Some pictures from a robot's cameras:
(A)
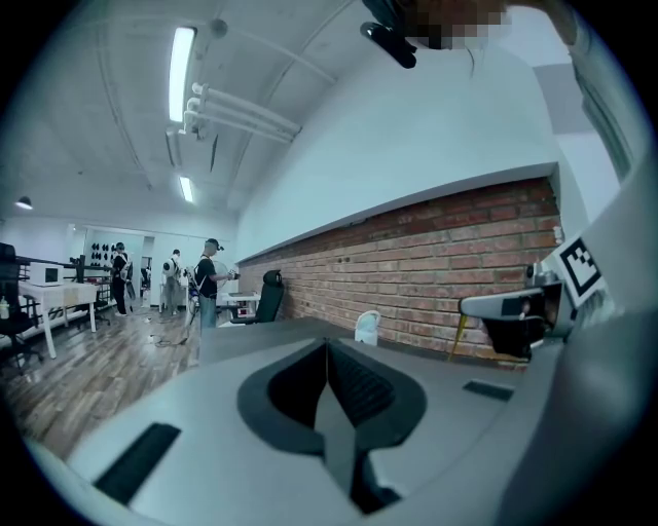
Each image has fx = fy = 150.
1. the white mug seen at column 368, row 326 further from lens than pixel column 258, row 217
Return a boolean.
false
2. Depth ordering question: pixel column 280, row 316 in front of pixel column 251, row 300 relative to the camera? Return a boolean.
true
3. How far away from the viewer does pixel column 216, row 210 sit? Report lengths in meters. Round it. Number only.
3.9
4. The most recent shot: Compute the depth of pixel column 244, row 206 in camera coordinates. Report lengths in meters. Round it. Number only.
3.8
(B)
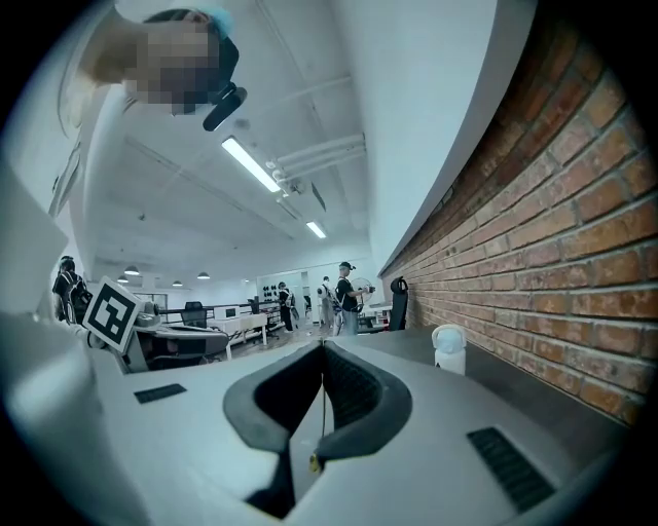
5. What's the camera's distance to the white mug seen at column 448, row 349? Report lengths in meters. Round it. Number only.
0.3
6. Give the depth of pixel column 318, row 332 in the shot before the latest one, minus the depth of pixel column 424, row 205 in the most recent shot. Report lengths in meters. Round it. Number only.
0.2
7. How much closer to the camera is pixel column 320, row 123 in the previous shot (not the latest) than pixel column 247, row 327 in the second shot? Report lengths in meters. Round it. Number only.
1.7
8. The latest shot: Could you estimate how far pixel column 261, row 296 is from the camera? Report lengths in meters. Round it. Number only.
5.0
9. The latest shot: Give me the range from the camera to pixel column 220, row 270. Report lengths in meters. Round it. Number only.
5.0
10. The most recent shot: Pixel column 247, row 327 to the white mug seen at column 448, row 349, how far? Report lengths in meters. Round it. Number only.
3.5
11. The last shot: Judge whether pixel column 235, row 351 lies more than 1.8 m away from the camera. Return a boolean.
true
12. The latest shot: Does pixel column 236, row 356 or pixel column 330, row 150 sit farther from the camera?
pixel column 236, row 356
